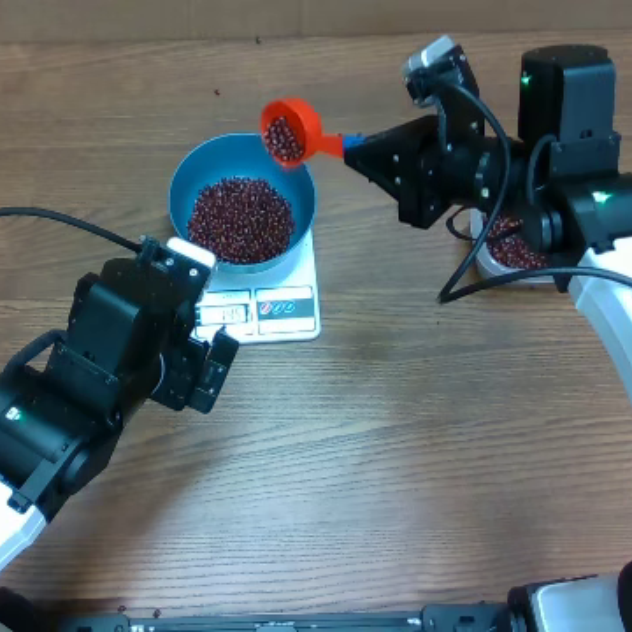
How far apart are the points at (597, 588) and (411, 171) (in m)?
0.335
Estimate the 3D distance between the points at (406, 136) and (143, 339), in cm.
29.3
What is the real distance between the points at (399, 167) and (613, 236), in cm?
23.8
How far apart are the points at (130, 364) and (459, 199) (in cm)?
30.3
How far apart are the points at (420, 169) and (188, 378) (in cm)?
24.4
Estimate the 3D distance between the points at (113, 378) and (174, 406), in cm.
14.8
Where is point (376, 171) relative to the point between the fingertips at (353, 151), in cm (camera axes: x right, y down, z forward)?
1.7, 2.1, -1.8
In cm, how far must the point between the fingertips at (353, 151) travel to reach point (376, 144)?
4.0
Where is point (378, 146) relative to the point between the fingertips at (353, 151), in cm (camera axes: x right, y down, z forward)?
1.5, 0.3, -3.9
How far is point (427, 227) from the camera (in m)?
0.657
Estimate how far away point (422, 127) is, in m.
0.667
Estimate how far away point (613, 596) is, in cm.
54.0
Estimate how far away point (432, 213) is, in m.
0.658
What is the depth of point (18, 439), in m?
0.468
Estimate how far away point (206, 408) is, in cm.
66.3
